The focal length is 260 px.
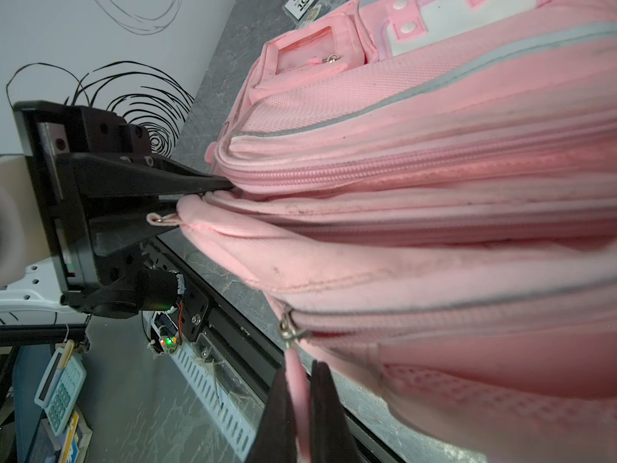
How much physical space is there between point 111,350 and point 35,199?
555 millimetres

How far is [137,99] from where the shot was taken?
1.929ft

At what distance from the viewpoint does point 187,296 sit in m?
0.427

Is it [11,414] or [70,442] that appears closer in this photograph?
[70,442]

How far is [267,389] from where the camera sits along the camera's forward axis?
317 mm

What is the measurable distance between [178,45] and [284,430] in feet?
2.585

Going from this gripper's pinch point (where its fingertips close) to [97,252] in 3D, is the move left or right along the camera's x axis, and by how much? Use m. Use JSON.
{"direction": "left", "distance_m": 0.112}

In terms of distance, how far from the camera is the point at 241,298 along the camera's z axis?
0.378 meters

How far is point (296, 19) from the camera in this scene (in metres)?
0.461

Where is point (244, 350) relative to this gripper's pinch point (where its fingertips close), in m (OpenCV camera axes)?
(-0.084, 0.101, 0.256)

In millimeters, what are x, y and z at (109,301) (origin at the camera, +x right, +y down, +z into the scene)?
(-263, 86, 335)

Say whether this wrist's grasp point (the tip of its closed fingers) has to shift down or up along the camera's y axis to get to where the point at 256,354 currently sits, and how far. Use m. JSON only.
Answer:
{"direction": "down", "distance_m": 0.101}

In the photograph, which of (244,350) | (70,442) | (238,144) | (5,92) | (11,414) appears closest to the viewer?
(238,144)

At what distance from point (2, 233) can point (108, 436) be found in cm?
55.6

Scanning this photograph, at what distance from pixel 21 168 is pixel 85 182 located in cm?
3.0

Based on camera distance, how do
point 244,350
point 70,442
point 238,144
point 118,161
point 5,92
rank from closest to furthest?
point 118,161
point 238,144
point 244,350
point 5,92
point 70,442

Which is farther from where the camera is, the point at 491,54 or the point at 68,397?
the point at 68,397

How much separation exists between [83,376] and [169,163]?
62.4 cm

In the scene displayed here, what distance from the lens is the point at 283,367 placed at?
0.283 ft

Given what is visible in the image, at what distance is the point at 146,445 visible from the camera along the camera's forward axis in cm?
41.0

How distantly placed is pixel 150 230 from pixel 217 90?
52.0 cm

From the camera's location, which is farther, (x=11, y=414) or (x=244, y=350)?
(x=11, y=414)

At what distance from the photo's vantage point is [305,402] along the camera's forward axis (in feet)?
0.248

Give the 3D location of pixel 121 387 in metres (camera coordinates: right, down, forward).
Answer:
(-0.357, 0.279, 0.485)

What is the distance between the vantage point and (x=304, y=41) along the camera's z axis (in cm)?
27.0

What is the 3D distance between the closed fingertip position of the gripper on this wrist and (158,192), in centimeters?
11.5

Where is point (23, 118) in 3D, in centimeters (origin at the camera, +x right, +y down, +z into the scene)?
(-14.1, -5.3, 12.4)
